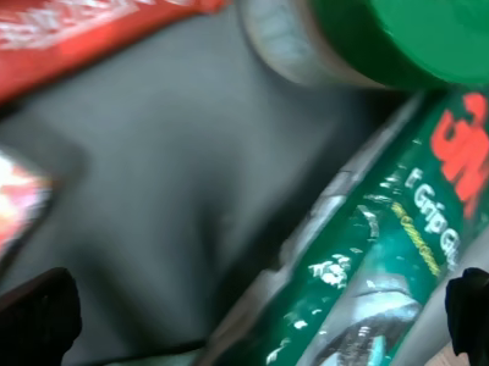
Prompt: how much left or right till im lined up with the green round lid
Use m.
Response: right by 0.040 m

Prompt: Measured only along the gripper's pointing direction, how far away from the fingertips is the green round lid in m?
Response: about 0.024 m

